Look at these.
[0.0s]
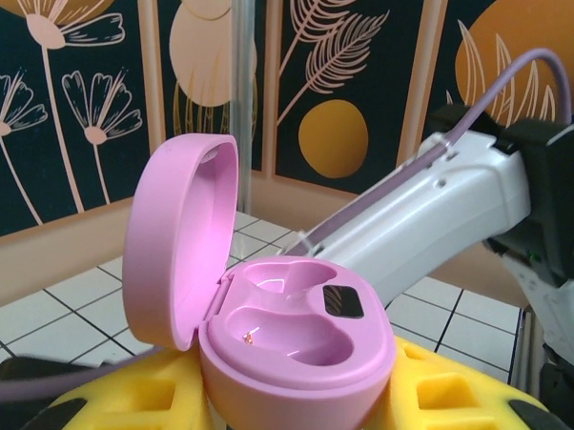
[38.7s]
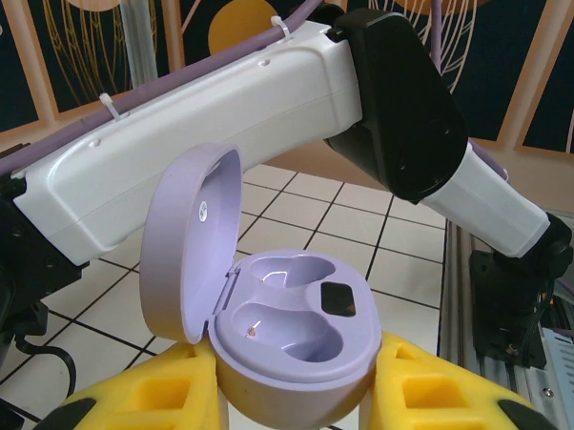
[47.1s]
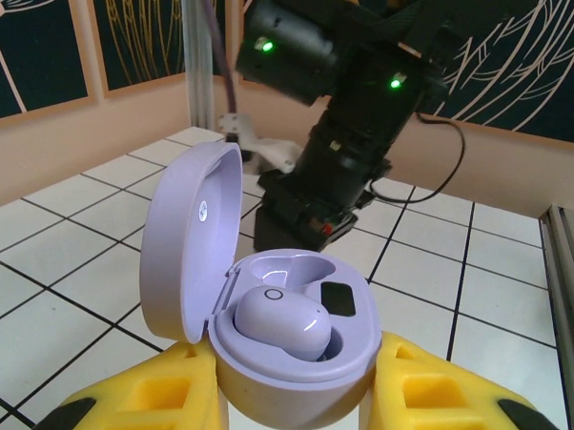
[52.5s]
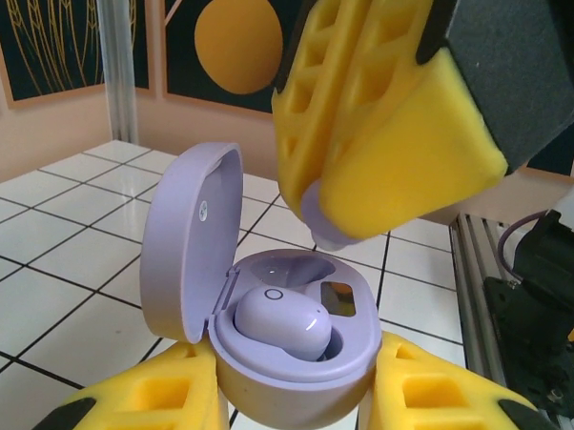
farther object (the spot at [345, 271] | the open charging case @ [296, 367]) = The spot at [345, 271].
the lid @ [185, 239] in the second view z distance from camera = 6.4 centimeters.
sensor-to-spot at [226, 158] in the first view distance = 9.9 centimeters.
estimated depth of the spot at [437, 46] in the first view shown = 70.2 centimeters.
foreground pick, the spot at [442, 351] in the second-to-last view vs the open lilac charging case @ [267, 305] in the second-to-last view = The open lilac charging case @ [267, 305] in the second-to-last view.
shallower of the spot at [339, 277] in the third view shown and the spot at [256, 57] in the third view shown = The spot at [339, 277] in the third view shown.
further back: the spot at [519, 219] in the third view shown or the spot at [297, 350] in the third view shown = The spot at [519, 219] in the third view shown.
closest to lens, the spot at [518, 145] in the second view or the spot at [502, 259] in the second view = The spot at [502, 259] in the second view.
